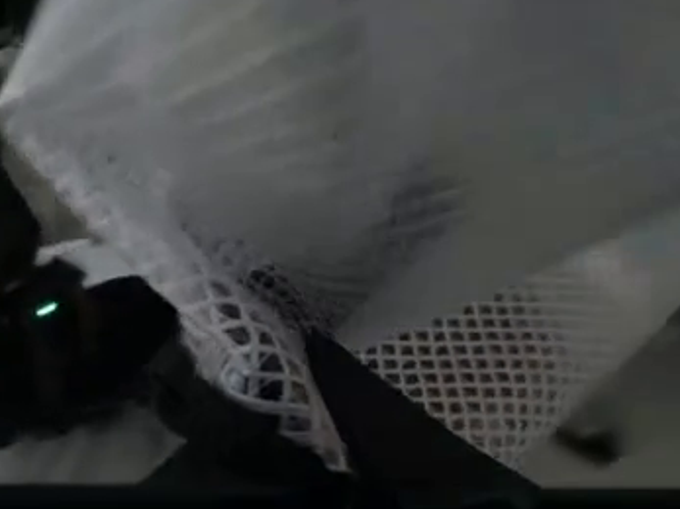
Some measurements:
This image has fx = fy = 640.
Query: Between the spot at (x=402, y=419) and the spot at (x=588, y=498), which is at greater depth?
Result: The spot at (x=402, y=419) is farther.
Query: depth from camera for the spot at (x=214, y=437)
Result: Close to 2.6 in.
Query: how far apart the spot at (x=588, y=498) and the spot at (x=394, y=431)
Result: I'd say 1.4 in.
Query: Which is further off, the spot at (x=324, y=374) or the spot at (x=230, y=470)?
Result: It would be the spot at (x=324, y=374).
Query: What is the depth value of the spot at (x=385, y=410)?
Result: Close to 3.0 in.
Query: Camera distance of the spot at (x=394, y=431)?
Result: Roughly 2.8 in from the viewpoint.
